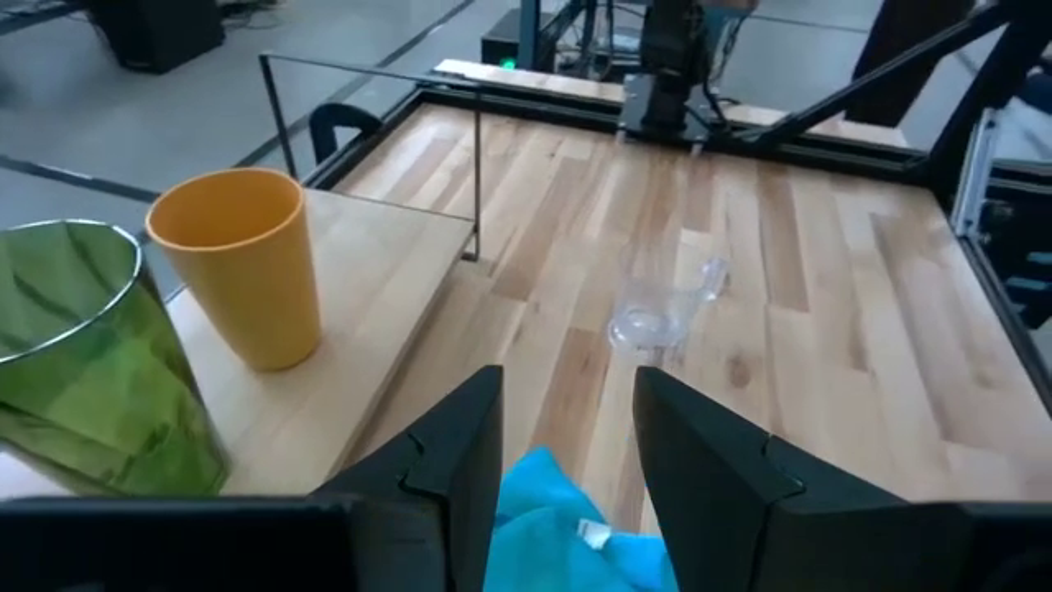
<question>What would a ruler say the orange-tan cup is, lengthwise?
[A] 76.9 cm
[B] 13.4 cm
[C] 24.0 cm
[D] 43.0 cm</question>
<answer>B</answer>
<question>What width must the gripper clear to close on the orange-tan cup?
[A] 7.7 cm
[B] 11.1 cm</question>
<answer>A</answer>
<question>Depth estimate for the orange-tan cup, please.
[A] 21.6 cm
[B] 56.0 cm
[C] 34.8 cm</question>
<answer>C</answer>
